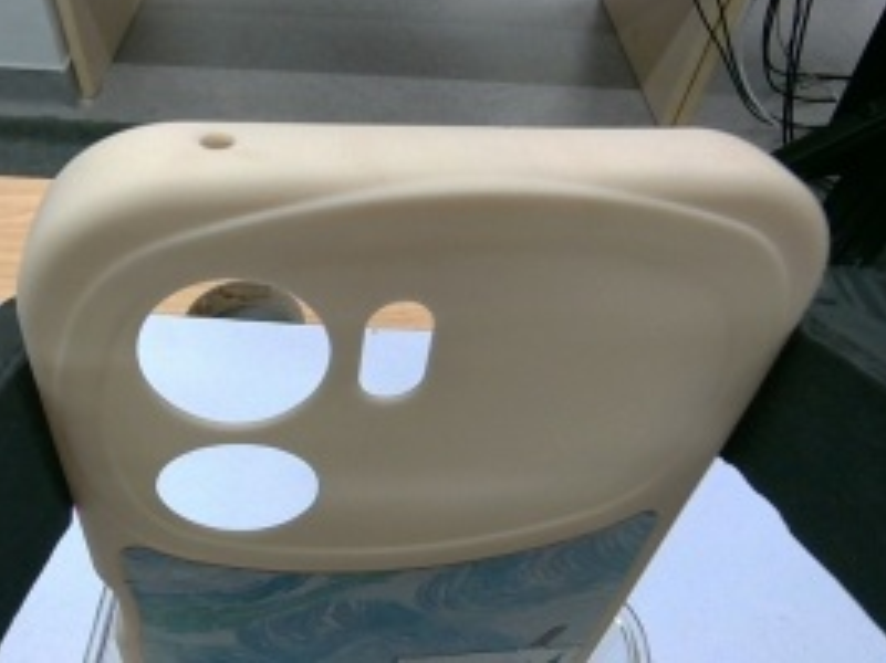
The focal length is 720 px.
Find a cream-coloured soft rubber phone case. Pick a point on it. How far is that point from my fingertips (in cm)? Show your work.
Where the fingertips would meet: at (400, 305), depth ~ 11.2 cm
Cream-coloured soft rubber phone case: at (605, 253), depth ~ 6.7 cm
Ahead = object depth - fingertip depth = 6.7 - 11.2 = -4.5 cm
Right of the fingertips ~ 1.5 cm
Down from the fingertips ~ -0.7 cm
Straight-line distance = sqrt(ahead**2 + right**2 + down**2) = sqrt((-4.5)**2 + 1.5**2 + (-0.7)**2) = 4.8 cm
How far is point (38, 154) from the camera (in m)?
1.353
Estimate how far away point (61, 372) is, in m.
0.068
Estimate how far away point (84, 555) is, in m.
0.209
